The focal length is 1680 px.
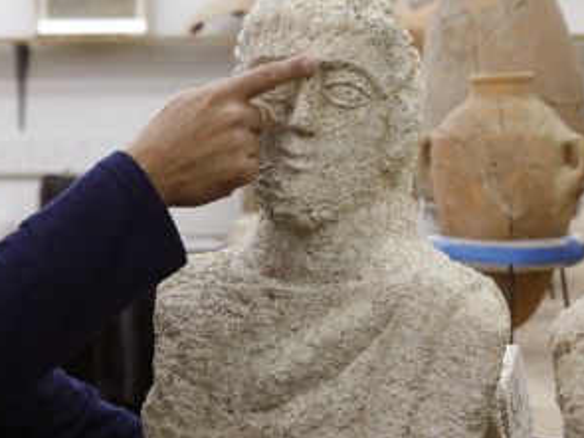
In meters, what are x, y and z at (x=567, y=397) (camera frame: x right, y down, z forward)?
(0.38, 0.24, 2.32)

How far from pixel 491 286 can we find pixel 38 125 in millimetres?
5816

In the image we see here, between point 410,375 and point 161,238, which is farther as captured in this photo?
point 410,375

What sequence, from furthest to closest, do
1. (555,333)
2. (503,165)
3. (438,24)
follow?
(438,24), (503,165), (555,333)

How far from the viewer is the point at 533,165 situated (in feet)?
14.7

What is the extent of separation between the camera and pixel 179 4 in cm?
787

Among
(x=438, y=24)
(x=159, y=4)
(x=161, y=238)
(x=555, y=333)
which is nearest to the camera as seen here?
(x=161, y=238)

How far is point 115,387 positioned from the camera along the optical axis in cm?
535

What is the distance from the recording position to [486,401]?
92.2 inches

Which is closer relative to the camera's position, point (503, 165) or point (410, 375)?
point (410, 375)

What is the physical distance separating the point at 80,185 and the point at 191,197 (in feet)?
0.45

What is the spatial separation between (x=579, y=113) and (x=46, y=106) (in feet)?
11.3

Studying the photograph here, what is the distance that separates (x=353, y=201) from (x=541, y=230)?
2238 mm

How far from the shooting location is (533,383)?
445 cm

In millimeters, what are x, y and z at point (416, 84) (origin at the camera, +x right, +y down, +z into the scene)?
(181, -195, 2429)

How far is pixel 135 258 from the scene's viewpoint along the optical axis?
6.33ft

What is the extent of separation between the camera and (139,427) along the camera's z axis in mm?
2542

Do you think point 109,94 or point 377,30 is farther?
point 109,94

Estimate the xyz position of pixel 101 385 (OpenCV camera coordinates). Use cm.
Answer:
(-61, 53, 539)

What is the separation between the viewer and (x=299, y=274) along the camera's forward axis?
2.44 metres

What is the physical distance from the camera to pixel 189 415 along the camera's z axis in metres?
2.42

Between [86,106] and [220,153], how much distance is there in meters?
6.06

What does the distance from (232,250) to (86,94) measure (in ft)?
18.2
